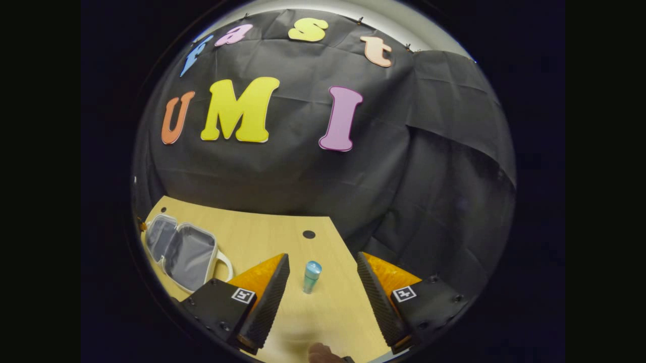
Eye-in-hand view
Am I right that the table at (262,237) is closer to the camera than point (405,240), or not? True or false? True
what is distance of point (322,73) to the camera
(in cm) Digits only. 54.7
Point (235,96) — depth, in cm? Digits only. 51.1
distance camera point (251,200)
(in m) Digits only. 0.760
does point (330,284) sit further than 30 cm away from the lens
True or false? True
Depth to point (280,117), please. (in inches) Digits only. 24.2
